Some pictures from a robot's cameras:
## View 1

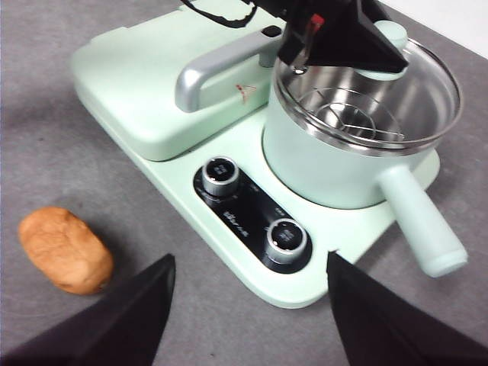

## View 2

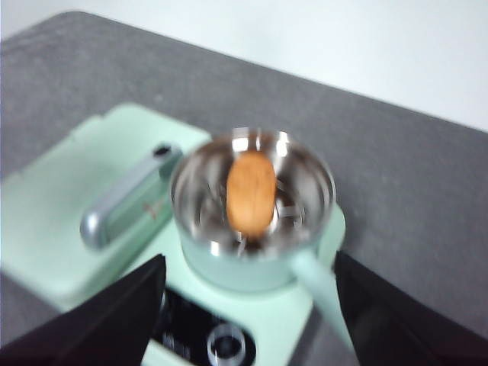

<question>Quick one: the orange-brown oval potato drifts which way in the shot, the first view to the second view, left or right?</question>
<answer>right</answer>
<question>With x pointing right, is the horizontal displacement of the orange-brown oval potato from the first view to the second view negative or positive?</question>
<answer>positive</answer>
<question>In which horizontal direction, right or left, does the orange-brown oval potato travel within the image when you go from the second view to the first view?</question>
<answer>left</answer>
